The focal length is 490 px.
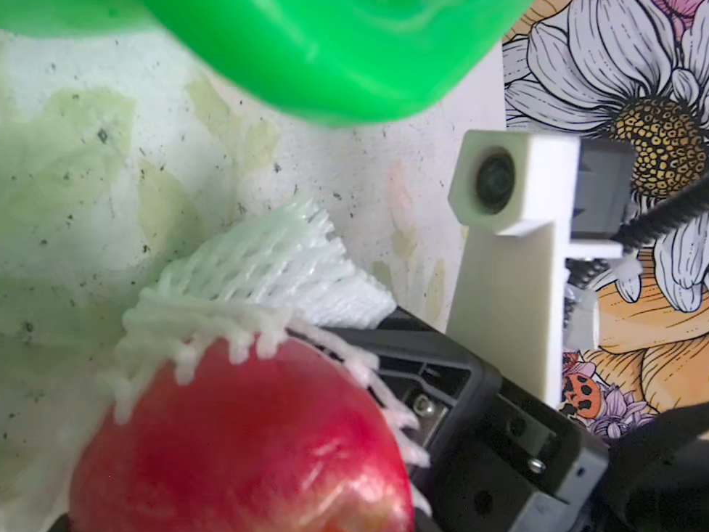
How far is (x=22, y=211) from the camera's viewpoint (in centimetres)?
10.6

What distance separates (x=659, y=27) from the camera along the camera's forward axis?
58.5 cm

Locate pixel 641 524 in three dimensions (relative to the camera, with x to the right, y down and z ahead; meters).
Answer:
(0.099, 0.087, 0.203)

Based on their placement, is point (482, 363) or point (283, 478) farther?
point (482, 363)

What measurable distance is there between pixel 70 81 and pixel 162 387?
0.09 metres

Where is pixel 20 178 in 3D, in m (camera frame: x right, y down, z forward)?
(-0.083, -0.021, 0.106)

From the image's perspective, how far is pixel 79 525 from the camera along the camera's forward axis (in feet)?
0.24

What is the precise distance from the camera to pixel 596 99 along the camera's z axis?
62.0 cm

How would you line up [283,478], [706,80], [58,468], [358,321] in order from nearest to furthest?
1. [283,478]
2. [58,468]
3. [358,321]
4. [706,80]

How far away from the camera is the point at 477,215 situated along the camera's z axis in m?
0.18

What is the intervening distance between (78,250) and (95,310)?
1.7 cm

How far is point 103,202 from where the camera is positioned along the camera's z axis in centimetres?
12.7

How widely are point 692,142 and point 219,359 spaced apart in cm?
63.8

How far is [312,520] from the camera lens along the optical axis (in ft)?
0.24

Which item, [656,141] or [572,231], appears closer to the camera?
[572,231]

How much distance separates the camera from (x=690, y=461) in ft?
0.67

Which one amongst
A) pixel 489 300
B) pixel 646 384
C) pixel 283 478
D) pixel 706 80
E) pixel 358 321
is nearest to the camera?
pixel 283 478

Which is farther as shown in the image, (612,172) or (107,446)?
(612,172)

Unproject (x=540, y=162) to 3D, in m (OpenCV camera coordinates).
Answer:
(0.054, -0.030, 0.166)

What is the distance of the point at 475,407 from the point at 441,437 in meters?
0.01

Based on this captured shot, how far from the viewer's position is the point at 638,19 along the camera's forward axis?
591 millimetres

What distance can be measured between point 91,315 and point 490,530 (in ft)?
0.43
